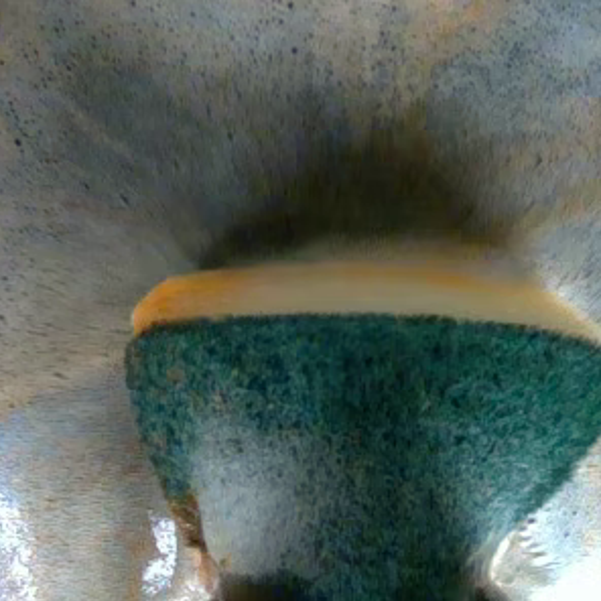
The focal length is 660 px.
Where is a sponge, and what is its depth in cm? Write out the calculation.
Position in the image: (372, 403)
Edges: (134, 324), (492, 549)
Apparent size = √((492 - 134)² + (549 - 324)²) = 423 px
True size ≈ 5.0 cm
Distance from the camera = focal length × true size / apparent size = 660 × 5.0 / 423 = 7.8 cm
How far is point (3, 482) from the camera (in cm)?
10.7
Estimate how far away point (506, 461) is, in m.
0.076
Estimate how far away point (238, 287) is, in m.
0.084
